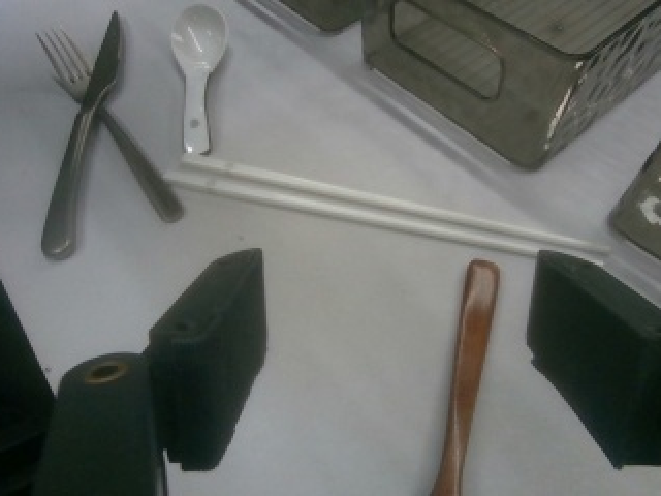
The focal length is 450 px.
Guess how far the reddish-brown wooden spoon at (463, 362) is from the lens. Use mm.
=> 195 millimetres
Guess how far the white ceramic spoon at (195, 63) is from the lens. Use mm.
=> 320 millimetres
Guess how far point (513, 273) is from the lens. Use mm.
=> 221 millimetres
Guess how far point (50, 242) is from the lens. Use mm.
=> 253 millimetres
Guess how far point (614, 441) is from the lens. Use mm.
=> 72 millimetres
Guess how far point (558, 325) is from the lens. Use mm.
=> 87 millimetres
does point (306, 449) exceed 300 millimetres in distance from the camera
=> no
